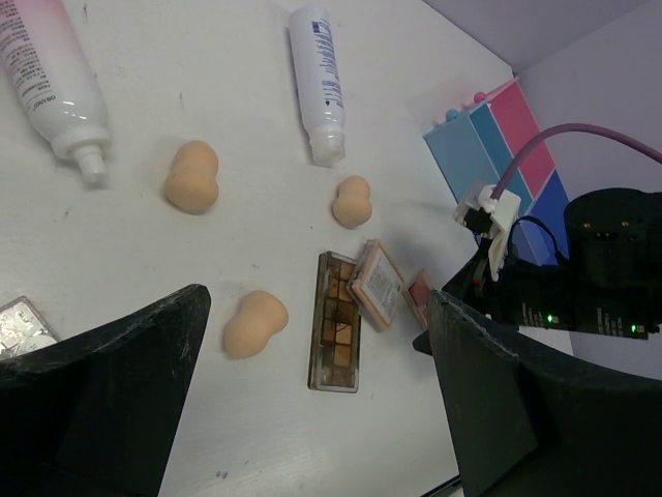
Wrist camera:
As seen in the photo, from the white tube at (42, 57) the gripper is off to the right.
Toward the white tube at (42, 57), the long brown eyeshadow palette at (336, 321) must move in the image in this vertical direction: up.
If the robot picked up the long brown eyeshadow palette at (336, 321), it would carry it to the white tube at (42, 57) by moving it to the left in the frame.
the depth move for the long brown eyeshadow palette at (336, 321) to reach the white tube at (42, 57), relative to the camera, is closer
